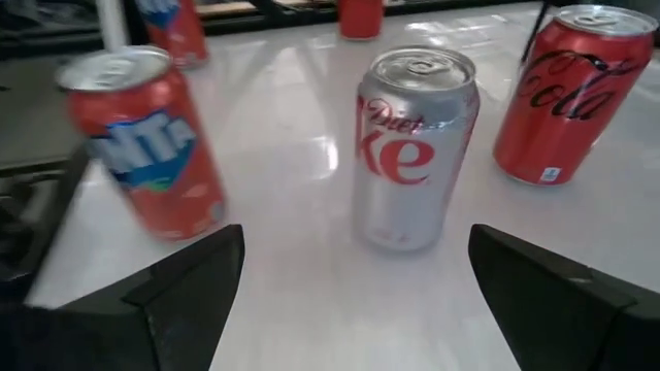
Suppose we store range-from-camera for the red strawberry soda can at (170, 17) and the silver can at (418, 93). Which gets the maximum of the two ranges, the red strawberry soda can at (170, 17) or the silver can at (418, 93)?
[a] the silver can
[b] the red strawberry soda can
[b] the red strawberry soda can
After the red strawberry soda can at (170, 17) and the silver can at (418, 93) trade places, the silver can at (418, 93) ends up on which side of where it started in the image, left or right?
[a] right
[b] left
[b] left
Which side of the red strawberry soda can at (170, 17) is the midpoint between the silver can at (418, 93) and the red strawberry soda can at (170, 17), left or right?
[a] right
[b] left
[a] right
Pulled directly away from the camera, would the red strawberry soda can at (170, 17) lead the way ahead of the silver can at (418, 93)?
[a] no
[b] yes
[b] yes
